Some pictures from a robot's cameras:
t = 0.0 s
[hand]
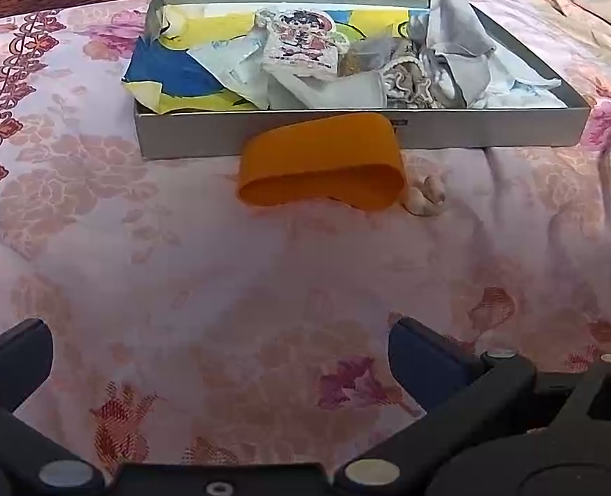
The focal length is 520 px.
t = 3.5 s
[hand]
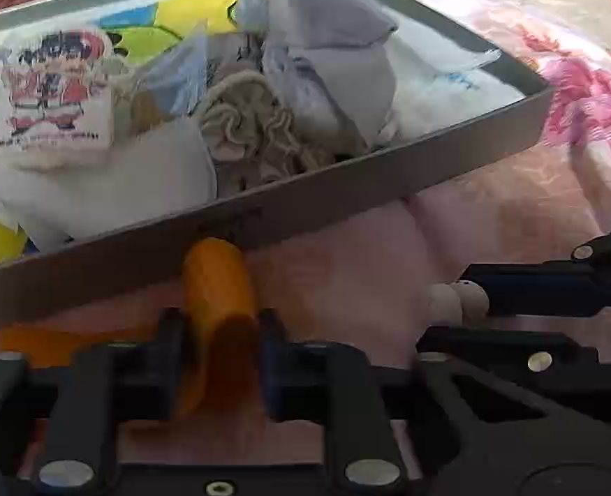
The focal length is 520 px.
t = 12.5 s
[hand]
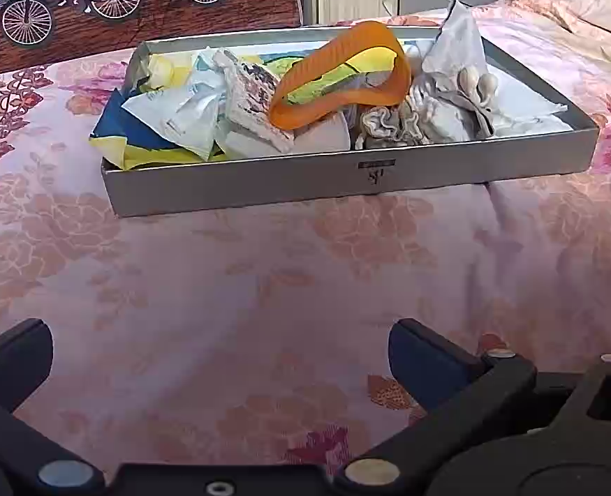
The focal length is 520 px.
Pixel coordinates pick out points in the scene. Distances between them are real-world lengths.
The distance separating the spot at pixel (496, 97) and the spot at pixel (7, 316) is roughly 34.5 cm.
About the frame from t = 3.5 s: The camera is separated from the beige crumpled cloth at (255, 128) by 19.8 cm.
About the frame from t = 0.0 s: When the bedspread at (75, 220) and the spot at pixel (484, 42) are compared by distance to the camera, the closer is the bedspread at (75, 220).
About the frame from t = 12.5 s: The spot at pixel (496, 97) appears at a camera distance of 35.0 cm.
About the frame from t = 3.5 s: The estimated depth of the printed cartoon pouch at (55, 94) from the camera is 18.8 cm.
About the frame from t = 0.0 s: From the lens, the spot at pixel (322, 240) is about 28.2 cm away.
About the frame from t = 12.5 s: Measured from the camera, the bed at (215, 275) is 26.9 cm away.
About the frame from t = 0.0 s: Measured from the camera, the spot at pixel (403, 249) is 28.7 cm away.
